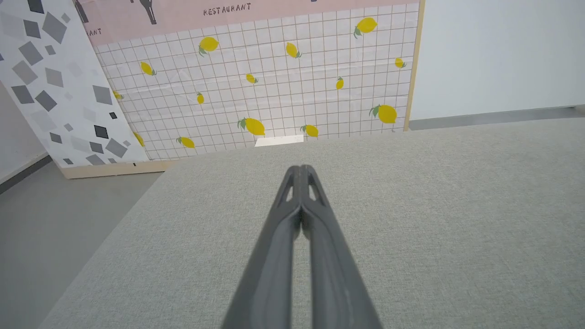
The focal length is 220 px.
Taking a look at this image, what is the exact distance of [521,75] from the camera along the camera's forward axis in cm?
105.3

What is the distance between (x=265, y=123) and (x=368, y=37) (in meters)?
0.534

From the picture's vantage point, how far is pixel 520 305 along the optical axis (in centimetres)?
18.8

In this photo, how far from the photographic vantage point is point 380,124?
100.6 cm

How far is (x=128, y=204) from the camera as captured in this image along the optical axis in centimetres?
99.0

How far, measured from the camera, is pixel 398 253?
245 millimetres

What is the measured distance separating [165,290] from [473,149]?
52.2 cm

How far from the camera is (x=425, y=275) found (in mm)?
222

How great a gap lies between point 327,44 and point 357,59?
5.23 inches

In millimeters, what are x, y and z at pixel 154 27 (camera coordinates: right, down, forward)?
(-510, -481, 820)

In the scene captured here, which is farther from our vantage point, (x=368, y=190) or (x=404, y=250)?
(x=368, y=190)

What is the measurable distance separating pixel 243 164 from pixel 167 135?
0.789 metres

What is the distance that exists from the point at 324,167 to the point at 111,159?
1.242 m

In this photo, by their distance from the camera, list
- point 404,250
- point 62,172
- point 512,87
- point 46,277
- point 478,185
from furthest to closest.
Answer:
point 62,172 → point 512,87 → point 46,277 → point 478,185 → point 404,250

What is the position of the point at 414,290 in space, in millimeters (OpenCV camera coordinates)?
(122, 132, 213)

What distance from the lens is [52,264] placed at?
761mm

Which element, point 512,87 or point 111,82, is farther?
point 512,87

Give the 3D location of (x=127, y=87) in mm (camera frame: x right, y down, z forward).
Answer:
(-702, -292, 942)

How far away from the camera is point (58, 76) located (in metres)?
0.913

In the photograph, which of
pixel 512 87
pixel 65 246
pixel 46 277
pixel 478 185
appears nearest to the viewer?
pixel 478 185

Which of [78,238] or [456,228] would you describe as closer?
[456,228]

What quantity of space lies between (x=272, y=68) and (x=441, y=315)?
881mm

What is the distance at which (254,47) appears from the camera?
85.2 centimetres
